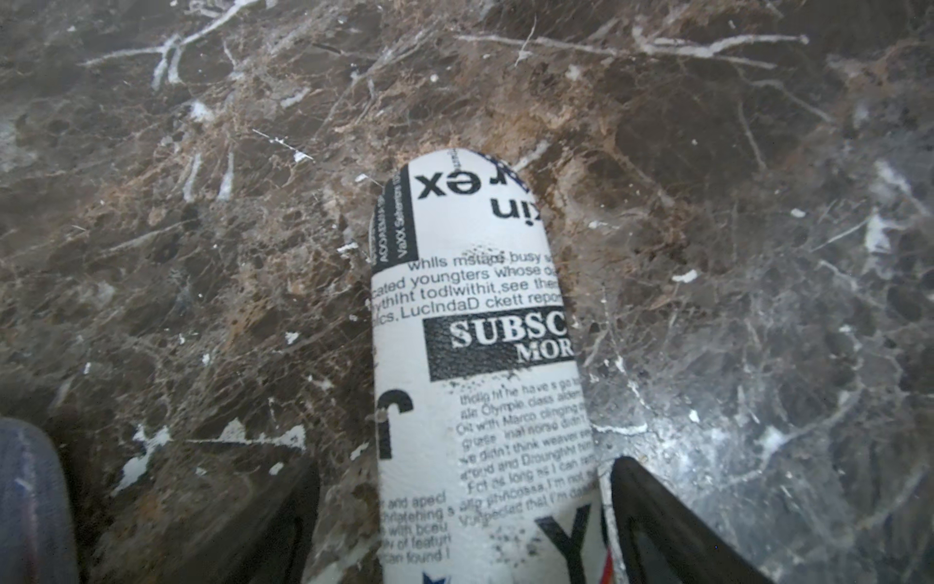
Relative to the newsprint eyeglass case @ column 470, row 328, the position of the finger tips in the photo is lower.
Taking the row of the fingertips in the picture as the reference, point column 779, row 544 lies below it.
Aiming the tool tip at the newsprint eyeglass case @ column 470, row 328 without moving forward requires 0.2 cm right and 3.8 cm up.
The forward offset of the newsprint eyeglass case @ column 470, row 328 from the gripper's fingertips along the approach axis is 1.4 cm.
